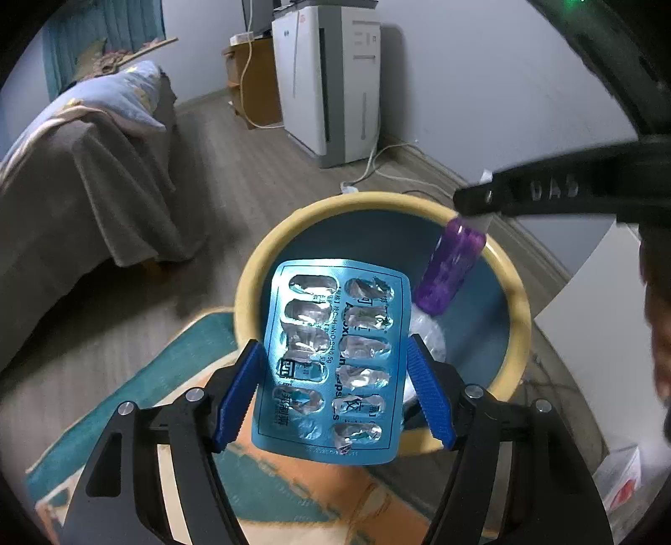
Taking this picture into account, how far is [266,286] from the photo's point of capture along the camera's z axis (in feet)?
0.730

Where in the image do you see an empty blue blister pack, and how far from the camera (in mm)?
(331,360), 107 mm

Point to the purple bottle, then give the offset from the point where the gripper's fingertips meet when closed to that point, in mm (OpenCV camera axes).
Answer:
[454, 268], offset (80, -40, 31)

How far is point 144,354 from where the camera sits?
0.431 m

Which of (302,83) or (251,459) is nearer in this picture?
(251,459)

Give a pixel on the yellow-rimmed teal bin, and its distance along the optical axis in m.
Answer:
(293,221), 0.254 m

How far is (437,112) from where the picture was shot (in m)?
0.598

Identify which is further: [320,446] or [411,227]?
[411,227]

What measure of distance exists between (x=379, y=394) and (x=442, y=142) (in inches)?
30.22

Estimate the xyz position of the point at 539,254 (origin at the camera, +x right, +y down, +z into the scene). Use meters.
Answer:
(0.510, -0.056, 0.497)

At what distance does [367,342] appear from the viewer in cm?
11.2

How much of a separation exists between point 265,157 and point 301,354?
983mm

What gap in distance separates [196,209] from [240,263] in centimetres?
32.4

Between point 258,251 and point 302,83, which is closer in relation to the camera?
point 258,251

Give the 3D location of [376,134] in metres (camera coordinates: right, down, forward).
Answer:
(0.143, -0.503, 0.803)

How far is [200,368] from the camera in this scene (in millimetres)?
185

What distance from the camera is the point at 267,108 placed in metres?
1.089

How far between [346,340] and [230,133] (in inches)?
56.28

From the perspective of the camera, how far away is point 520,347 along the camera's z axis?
6.42 inches

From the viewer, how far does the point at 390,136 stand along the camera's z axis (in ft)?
2.713
